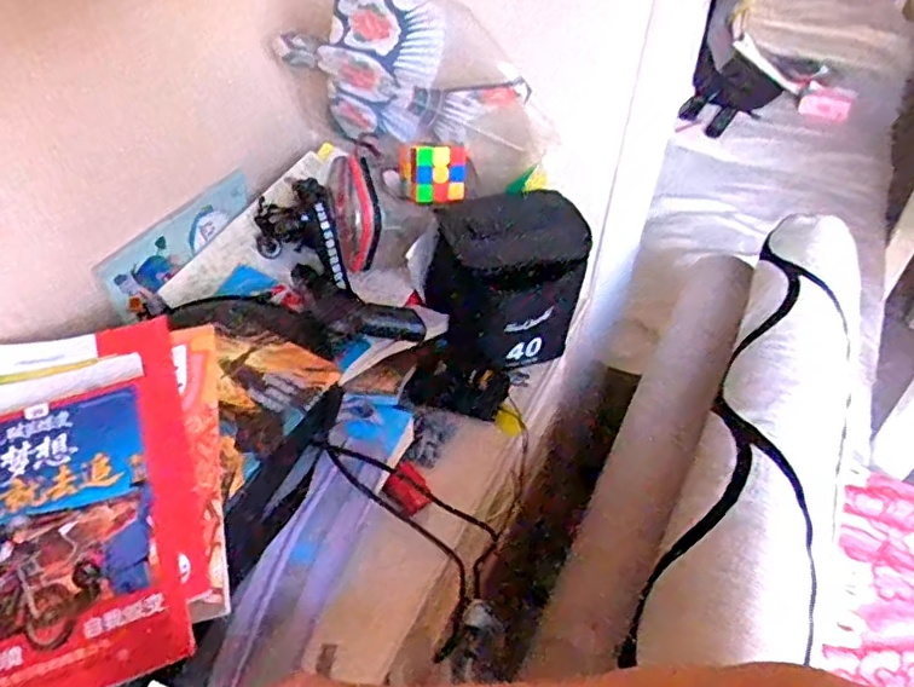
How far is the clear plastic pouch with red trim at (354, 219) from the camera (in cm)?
75.9
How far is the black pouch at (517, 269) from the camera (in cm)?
75.6
